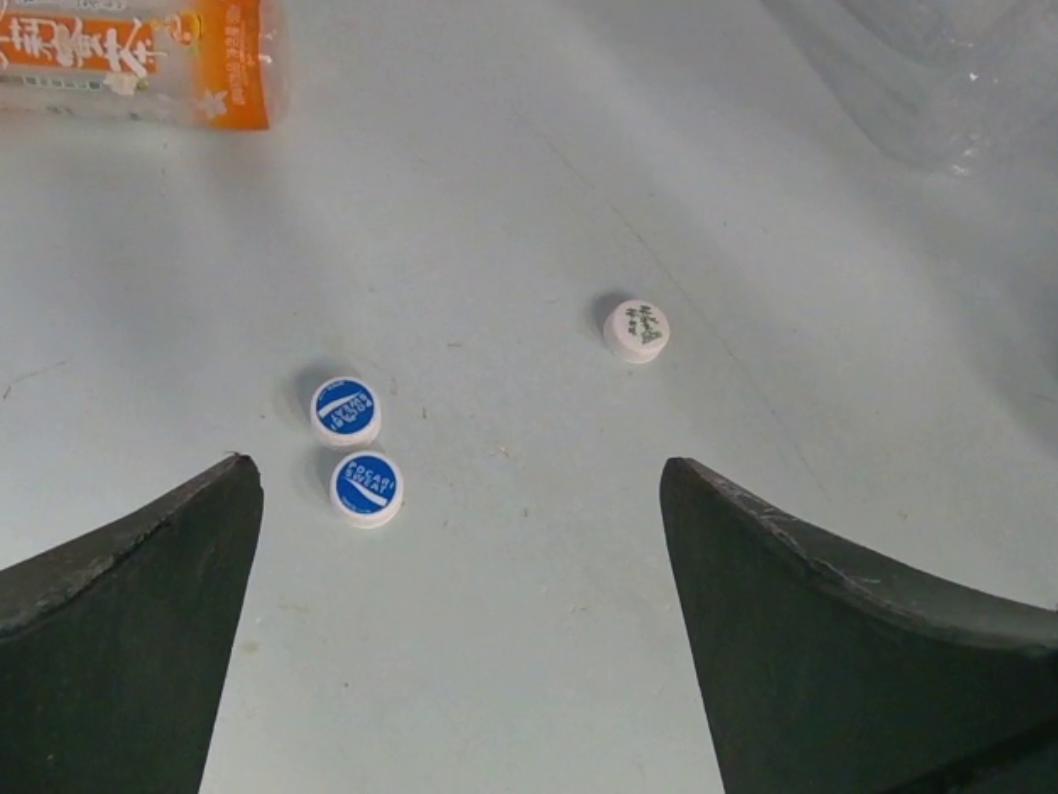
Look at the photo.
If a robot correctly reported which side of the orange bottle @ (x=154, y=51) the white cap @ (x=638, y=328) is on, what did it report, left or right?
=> right
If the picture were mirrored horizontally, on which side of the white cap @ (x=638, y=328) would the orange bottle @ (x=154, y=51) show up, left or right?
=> right
